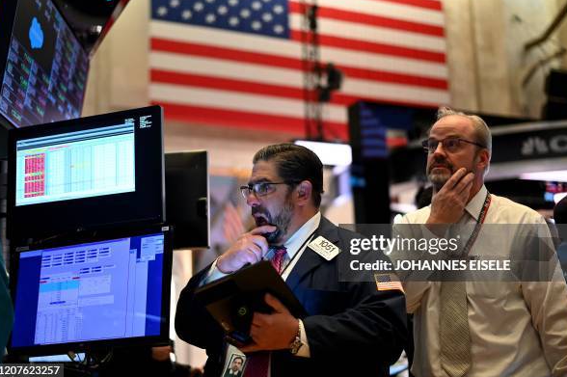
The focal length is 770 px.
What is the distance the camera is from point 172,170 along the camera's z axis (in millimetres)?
3286

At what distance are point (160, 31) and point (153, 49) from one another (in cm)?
24

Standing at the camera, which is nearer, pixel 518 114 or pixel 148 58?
pixel 148 58

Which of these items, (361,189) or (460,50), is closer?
(361,189)

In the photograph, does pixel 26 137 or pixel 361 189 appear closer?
pixel 26 137

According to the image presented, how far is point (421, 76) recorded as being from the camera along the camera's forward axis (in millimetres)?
10720

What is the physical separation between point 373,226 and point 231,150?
7471 mm

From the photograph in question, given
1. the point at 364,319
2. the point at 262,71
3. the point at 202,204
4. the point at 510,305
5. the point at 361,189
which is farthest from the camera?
the point at 262,71

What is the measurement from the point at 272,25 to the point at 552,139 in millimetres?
3725

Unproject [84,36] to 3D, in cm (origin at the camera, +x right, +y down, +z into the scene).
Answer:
(-100, -77, 388)

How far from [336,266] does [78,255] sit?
32.6 inches

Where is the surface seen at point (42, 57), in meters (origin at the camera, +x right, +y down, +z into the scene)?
(-1.02, -0.55, 3.25)

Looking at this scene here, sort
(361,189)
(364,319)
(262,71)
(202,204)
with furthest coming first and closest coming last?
(262,71)
(361,189)
(202,204)
(364,319)

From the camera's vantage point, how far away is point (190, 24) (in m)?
9.38

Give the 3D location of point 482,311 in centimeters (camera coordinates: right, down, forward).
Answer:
(69, 43, 265)

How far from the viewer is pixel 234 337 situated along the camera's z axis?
2114 millimetres

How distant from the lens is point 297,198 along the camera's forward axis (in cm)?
250

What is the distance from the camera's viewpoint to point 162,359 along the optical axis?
2689mm

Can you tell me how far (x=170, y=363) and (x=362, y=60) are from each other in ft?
26.4

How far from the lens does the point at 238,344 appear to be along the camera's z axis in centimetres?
212

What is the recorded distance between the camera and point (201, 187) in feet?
10.6

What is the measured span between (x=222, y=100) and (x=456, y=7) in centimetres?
413

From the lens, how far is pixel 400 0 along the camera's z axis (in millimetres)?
10555
